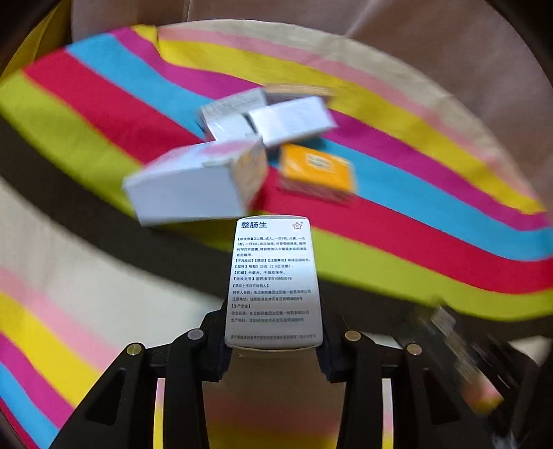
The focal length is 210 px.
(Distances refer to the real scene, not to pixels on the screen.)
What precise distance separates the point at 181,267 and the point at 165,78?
20.8 cm

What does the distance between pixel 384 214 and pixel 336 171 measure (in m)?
0.070

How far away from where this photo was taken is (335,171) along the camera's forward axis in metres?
0.175

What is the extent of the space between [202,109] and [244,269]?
14.9cm

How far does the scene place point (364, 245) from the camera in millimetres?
168

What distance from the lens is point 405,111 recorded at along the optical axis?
0.179 meters

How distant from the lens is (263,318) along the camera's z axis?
0.268 ft

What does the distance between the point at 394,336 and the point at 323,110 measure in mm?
205

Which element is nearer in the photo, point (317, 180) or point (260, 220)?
point (260, 220)

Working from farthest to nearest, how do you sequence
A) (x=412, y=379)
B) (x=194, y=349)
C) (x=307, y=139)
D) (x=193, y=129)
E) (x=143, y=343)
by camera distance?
(x=307, y=139) > (x=193, y=129) > (x=143, y=343) > (x=194, y=349) > (x=412, y=379)

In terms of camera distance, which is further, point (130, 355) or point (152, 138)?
point (152, 138)

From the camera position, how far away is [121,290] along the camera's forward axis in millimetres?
109

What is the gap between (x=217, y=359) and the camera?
68 mm

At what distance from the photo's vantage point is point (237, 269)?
9.7 centimetres

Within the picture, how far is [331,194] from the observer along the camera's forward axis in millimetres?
176

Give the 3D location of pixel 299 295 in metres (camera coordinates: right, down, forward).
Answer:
(0.011, 0.025, 0.088)

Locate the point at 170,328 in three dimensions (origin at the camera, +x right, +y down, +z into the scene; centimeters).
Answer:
(-6.0, 5.4, 10.7)

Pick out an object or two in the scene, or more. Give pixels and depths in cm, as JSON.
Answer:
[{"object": "white medicine box", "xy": [272, 280], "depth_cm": 9.3}]
